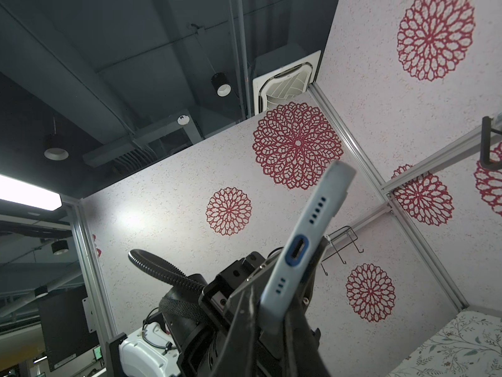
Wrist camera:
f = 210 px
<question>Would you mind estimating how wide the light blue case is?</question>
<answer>1.0cm</answer>
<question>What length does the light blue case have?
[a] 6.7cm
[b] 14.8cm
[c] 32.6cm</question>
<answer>[a]</answer>
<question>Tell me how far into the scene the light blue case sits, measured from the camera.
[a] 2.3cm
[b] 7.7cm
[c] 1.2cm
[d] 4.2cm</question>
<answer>[b]</answer>
